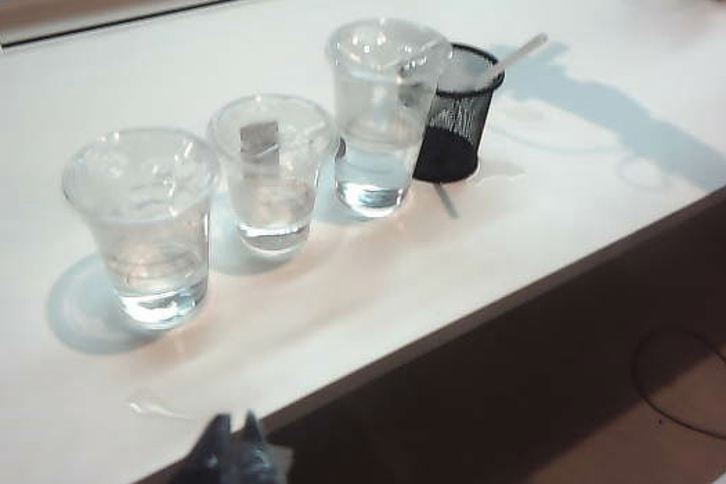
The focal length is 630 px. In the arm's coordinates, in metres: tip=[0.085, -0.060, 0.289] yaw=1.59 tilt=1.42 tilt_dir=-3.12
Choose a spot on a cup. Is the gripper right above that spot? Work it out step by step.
Cup: at (144, 220)
Where the gripper would land: below the image
Offset right in the image ≈ -0.083 m
Offset up in the image ≈ 0.224 m
Image right, in the arm's axes = (cos(yaw), sin(yaw)) = (cos(1.59), sin(1.59)) = (-0.019, 1.000)
Image up, in the arm's axes = (-sin(yaw), cos(yaw)) = (-1.000, -0.019)
Move = offset right · image right + offset up · image up = -0.083 · (-0.019, 1.000) + 0.224 · (-1.000, -0.019) = (-0.222, -0.087) m
New position = tip + move = (0.085, -0.060) + (-0.222, -0.087) = (-0.137, -0.147) m
Distance to move = √((-0.222)² + (-0.087)²) = 0.238 m
Lined up (within 0.02 m)? 0.238 ≥ 0.02, so no
